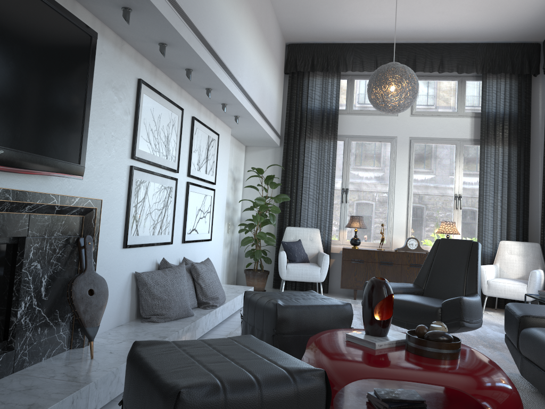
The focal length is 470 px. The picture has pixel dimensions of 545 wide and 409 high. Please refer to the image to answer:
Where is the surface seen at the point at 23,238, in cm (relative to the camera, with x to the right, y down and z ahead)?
(-107, 23, 202)

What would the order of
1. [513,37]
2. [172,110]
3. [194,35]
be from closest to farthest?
1. [194,35]
2. [172,110]
3. [513,37]

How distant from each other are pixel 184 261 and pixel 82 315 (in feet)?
5.56

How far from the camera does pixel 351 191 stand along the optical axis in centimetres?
624

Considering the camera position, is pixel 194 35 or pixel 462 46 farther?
pixel 462 46

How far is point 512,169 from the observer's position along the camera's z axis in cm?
577

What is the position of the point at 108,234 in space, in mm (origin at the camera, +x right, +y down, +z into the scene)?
(-962, 285, 2771)

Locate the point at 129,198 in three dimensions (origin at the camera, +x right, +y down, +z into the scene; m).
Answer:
(-0.90, 0.08, 2.97)

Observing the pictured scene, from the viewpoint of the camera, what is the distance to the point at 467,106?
609 cm

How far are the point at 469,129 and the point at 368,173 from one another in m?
1.38

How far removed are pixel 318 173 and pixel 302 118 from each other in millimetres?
787

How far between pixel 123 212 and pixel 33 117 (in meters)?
1.12

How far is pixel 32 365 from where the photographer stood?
2.10 meters

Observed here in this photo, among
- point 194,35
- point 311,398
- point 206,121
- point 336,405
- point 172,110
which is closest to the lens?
point 311,398

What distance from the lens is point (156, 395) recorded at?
140cm

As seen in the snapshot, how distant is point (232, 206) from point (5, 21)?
4392 millimetres

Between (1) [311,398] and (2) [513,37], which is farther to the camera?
(2) [513,37]

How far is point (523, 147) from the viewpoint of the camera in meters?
5.84

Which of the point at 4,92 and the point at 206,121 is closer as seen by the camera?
the point at 4,92

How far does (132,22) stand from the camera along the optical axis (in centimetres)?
257

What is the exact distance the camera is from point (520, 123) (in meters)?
5.82

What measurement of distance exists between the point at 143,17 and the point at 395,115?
4.38 meters

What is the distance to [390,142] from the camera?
244 inches
